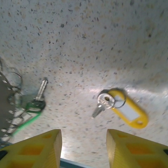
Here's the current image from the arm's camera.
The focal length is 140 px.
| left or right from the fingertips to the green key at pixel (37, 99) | left |
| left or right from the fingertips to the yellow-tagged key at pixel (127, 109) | right |
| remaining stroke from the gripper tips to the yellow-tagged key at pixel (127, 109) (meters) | 0.041 |
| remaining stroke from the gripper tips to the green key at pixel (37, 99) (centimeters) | 8.9 |
